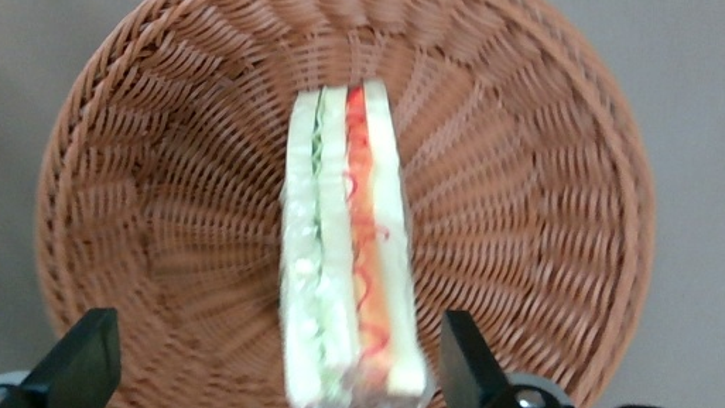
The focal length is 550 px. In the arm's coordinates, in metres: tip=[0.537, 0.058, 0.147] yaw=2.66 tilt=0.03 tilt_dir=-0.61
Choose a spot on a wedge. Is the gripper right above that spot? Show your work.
Wedge: pixel (346, 252)
Going straight down, the gripper lands at: (296, 256)
Offset right in the picture ≈ 0.019 m
Offset up in the picture ≈ 0.002 m
Picture right, in the arm's axes = (cos(yaw), sin(yaw)) = (cos(2.66), sin(2.66)) = (-0.886, 0.463)
Picture up, in the arm's axes = (-sin(yaw), cos(yaw)) = (-0.463, -0.886)
Move = offset right × picture right + offset up × picture up = 0.019 × (-0.886, 0.463) + 0.002 × (-0.463, -0.886) = (-0.018, 0.007) m
New position = tip + move = (0.537, 0.058) + (-0.018, 0.007) = (0.519, 0.065) m
Length of the move = √((-0.018)² + 0.007²) = 0.019 m
Lined up (within 0.02 m)? 0.019 < 0.02, so yes
